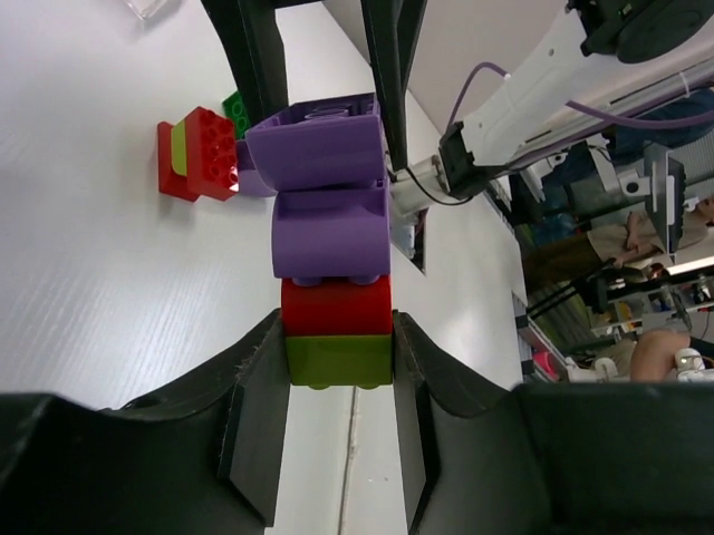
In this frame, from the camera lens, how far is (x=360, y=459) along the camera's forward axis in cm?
42.2

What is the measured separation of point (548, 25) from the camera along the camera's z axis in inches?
28.75

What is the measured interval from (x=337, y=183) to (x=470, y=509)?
0.275 ft

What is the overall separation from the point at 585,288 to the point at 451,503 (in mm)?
3296

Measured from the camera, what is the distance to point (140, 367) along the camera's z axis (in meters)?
0.284

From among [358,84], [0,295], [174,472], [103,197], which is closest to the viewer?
[174,472]

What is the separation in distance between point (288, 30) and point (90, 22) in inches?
11.29

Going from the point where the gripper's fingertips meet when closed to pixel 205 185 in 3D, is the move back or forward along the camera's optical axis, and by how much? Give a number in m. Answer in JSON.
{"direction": "forward", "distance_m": 0.163}

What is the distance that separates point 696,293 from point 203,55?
4632 millimetres

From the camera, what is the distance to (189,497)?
61 mm

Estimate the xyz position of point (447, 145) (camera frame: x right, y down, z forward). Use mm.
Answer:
(115, -163, 581)

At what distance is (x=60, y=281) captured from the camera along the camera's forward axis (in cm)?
26.2

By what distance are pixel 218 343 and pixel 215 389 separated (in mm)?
270

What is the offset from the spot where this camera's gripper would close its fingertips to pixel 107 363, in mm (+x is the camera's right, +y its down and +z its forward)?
(-151, 41, 120)

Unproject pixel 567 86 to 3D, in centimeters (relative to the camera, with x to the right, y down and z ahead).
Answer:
(19.9, -17.6, 41.9)

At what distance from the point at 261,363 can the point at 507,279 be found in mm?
972

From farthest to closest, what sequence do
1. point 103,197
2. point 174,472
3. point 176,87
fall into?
point 176,87, point 103,197, point 174,472

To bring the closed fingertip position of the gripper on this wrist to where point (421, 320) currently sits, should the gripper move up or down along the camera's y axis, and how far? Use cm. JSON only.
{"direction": "down", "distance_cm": 5.4}

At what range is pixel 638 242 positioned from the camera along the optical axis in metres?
2.697

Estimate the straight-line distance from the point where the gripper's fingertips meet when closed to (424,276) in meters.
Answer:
0.519

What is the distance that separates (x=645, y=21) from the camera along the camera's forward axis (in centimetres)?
33.1

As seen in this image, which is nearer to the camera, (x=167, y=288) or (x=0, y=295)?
(x=0, y=295)

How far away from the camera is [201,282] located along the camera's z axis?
34.2cm

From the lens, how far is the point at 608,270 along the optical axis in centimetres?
292.6

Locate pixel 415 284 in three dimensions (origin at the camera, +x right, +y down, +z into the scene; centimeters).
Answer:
(7.8, 2.4, 62.6)

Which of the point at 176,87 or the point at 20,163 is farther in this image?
the point at 176,87

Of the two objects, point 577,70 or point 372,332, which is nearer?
point 372,332
